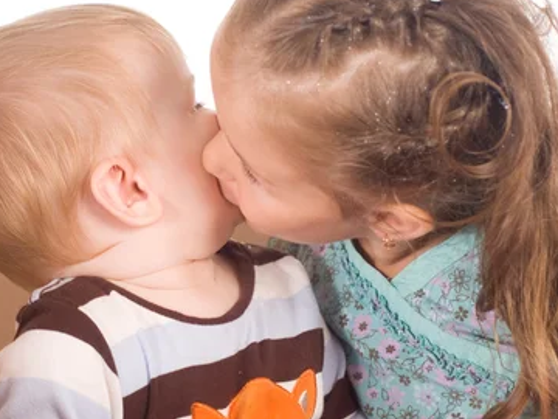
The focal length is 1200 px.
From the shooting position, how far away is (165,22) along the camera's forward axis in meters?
2.50

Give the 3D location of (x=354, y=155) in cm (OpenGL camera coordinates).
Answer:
(5, 3, -78)

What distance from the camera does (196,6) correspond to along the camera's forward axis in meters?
2.48

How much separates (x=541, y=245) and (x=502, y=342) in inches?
4.1

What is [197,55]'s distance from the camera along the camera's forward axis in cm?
248

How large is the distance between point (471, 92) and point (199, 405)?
290mm

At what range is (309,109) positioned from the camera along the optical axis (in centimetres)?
78

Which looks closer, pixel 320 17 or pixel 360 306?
pixel 320 17

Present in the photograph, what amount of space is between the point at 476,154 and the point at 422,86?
0.06 meters

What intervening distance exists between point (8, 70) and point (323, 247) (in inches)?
12.3

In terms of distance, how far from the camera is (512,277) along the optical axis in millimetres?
857

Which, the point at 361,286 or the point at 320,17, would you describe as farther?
the point at 361,286

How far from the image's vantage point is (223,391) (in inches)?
33.9

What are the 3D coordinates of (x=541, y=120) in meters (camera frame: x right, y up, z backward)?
(0.18, 0.06, -0.80)

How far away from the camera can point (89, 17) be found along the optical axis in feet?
2.86

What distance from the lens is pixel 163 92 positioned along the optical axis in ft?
2.86

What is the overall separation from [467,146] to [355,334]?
0.78 feet

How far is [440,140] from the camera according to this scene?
76 centimetres

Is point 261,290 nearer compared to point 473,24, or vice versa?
point 473,24

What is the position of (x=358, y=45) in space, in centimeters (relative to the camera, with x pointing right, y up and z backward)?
(5, 10, -76)

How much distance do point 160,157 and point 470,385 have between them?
0.97 ft
